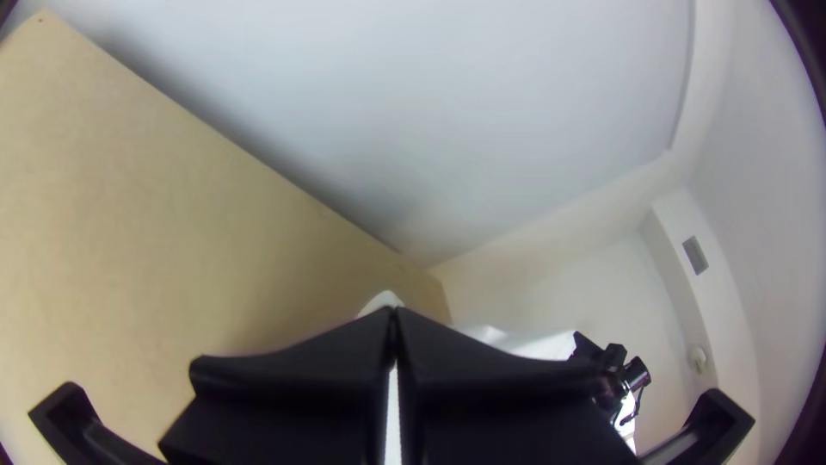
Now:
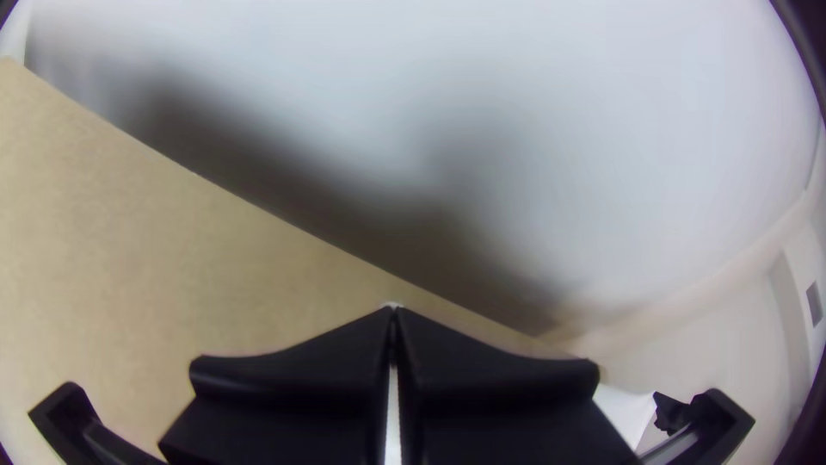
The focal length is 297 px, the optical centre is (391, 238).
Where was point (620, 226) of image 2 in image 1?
[415, 147]
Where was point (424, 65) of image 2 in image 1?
[256, 36]
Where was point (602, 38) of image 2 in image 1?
[370, 11]
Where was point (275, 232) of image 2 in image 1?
[166, 104]
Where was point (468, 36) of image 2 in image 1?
[281, 19]
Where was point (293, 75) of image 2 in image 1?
[185, 43]
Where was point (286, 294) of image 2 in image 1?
[167, 124]
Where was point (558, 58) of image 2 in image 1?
[337, 27]
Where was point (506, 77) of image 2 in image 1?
[303, 41]
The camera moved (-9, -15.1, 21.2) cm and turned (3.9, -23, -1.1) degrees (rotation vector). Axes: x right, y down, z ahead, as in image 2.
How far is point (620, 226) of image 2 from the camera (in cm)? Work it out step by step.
Same point in image 1: (415, 147)
Lens distortion: too large to triangulate
Depth ≈ 43.3 cm
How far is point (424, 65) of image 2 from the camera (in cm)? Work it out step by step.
Same point in image 1: (256, 36)
Lens distortion: too large to triangulate
Depth ≈ 26.9 cm
